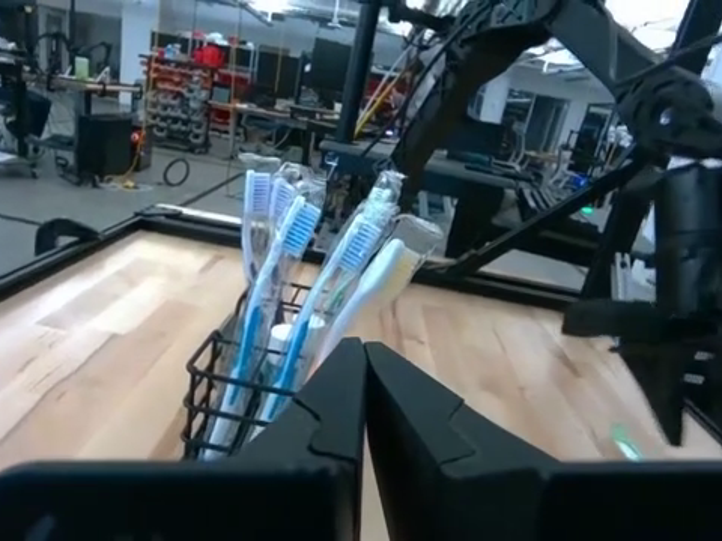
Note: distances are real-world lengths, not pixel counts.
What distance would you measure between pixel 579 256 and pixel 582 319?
0.503 meters

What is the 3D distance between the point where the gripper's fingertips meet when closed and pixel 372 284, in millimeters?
114

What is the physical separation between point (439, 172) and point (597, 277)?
1.214 ft

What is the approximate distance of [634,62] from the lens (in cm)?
43.6

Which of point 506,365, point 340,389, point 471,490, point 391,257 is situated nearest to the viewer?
point 471,490

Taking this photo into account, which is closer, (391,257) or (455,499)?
(455,499)

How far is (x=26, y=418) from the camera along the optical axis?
30.4 centimetres

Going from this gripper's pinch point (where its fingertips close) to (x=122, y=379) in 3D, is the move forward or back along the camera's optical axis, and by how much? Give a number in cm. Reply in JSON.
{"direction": "forward", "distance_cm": 25.7}

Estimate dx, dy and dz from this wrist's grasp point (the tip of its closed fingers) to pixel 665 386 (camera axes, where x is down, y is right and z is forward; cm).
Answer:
(6.6, 22.3, 26.7)

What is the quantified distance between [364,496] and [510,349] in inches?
12.72

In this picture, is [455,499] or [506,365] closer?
[455,499]

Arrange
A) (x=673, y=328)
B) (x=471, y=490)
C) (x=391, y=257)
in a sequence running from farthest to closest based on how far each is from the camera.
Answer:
(x=673, y=328) → (x=391, y=257) → (x=471, y=490)

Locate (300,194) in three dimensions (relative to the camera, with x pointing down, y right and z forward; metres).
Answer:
(-0.042, -0.034, 0.268)

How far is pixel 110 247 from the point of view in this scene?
0.601 meters

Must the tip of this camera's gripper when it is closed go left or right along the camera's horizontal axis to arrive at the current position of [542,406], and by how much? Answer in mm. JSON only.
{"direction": "right", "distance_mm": 172}

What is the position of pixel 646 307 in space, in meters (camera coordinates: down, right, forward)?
(0.027, 0.207, 0.372)

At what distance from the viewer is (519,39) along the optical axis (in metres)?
0.558

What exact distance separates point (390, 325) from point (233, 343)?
32.1 cm

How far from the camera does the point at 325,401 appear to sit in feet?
0.242

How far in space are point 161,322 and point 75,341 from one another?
0.083 m

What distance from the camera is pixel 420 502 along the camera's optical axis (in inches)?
2.61

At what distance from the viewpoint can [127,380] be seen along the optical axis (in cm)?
36.6

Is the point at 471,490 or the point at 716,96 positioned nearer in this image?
the point at 471,490

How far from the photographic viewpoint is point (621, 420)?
0.492 m

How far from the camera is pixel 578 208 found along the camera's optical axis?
0.706m

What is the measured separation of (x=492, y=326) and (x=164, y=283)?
408 mm

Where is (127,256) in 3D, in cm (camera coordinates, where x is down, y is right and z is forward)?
(-1.8, -29.4, 58.8)
